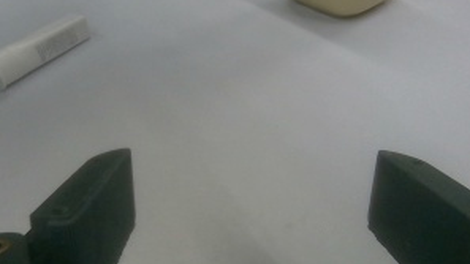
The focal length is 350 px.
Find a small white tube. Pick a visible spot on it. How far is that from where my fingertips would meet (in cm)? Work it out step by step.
Where the fingertips would meet: at (248, 165), depth ≈ 11.2 cm
Small white tube: at (32, 49), depth ≈ 26.2 cm
Ahead = object depth − fingertip depth = 26.2 − 11.2 = 15.0 cm
Right of the fingertips ≈ -15.3 cm
Down from the fingertips ≈ -8.0 cm
Total distance = √(ahead² + right² + down²) = √(15.0² + (-15.3)² + (-8.0)²) = 22.9 cm
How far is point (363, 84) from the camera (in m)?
0.231
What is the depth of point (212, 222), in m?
0.165
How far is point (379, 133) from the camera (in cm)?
19.9
